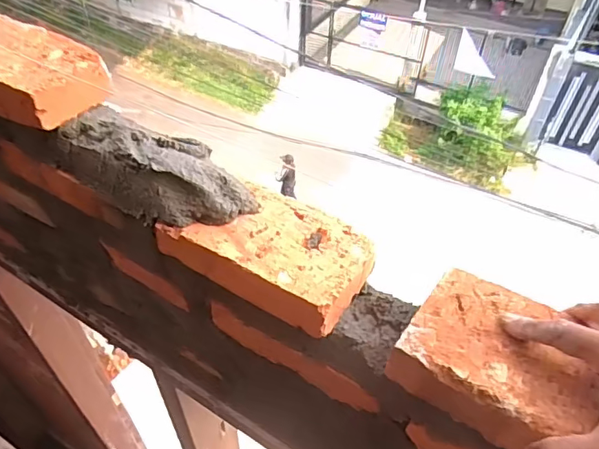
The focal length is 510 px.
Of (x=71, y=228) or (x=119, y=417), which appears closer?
(x=71, y=228)

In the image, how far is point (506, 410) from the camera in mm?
351

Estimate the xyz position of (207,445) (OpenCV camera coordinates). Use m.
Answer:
(-0.194, 0.463, 1.025)

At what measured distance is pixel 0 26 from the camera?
56.0cm

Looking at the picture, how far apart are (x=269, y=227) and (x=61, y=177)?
0.25 meters

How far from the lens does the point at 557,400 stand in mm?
355

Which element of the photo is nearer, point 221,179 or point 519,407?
point 519,407

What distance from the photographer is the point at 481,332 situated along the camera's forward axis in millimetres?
394

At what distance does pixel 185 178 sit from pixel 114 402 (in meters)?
1.63

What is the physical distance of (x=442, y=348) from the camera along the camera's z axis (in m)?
0.38

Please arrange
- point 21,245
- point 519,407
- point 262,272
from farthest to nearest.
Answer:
point 21,245 > point 262,272 > point 519,407

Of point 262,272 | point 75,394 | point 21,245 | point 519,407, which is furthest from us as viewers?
point 75,394

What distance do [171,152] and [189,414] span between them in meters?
0.71

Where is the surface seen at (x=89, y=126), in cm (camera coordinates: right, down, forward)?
(-21.0, -9.8, 50.1)

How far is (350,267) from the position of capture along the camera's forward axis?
44.5 centimetres

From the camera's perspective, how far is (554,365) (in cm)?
37.6

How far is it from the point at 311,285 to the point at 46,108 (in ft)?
1.01

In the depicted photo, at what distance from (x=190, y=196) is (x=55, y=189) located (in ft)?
0.66

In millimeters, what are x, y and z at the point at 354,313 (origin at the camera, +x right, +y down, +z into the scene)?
(50, 82, 471)

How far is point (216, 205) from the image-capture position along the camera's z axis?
0.46m

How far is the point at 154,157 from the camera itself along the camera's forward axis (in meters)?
0.47

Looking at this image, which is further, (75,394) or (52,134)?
(75,394)

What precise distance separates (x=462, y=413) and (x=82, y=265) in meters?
0.53
